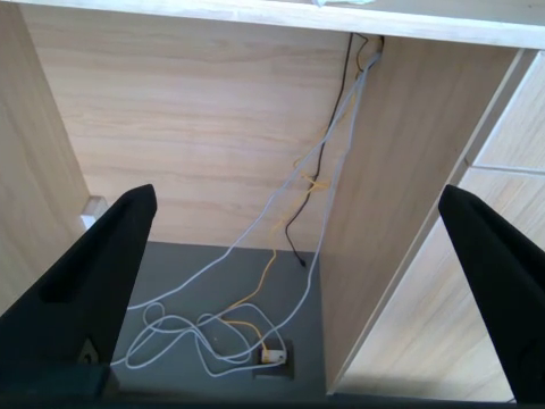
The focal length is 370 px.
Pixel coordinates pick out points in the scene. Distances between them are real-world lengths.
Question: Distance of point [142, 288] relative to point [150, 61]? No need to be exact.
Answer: Approx. 66 cm.

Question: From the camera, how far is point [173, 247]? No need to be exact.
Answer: Approx. 125 cm.

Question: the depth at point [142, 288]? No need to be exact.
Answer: Approx. 116 cm.

